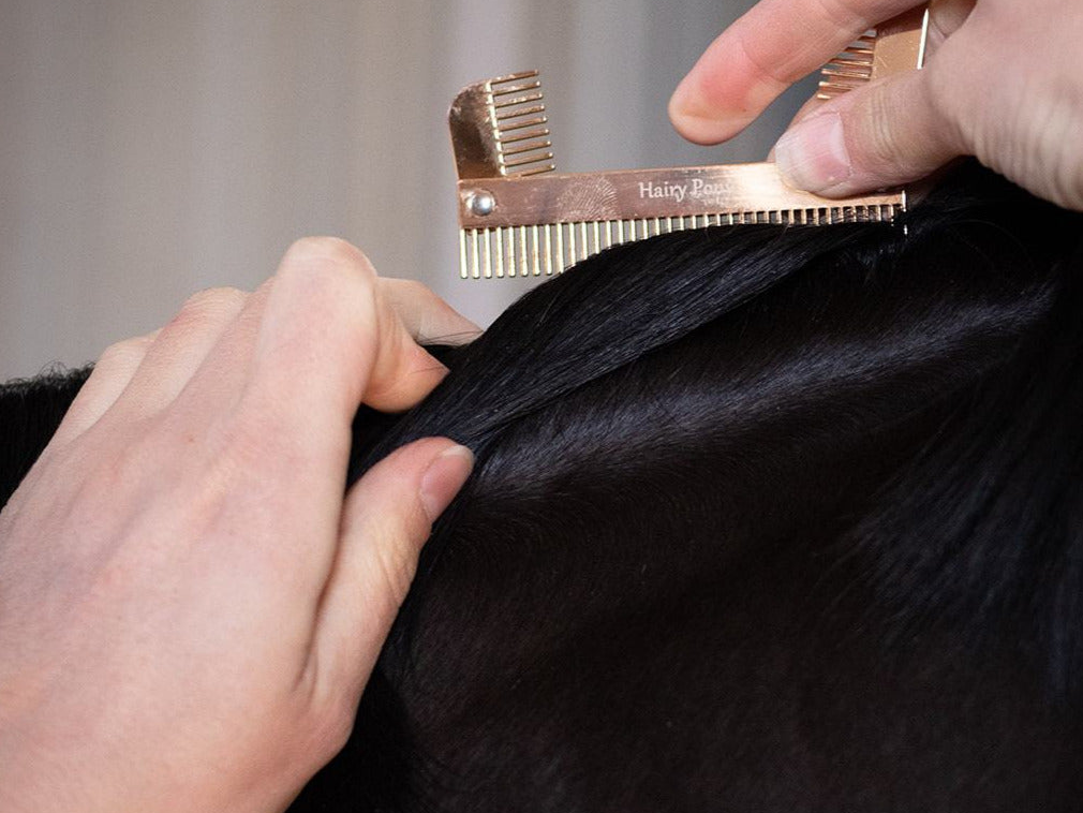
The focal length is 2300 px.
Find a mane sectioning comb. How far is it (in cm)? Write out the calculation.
Location: (631, 201)
Edges: (461, 204), (921, 59)
Size in the image = sqrt((921 - 461)**2 + (204 - 59)**2) = 482 px
Actual size ~ 10.8 cm
Depth = focal length * actual size / size in the image = 2300 * 10.8 / 482 = 51.5 cm
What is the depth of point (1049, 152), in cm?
45.4
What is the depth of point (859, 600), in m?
0.45
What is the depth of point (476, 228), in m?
0.51
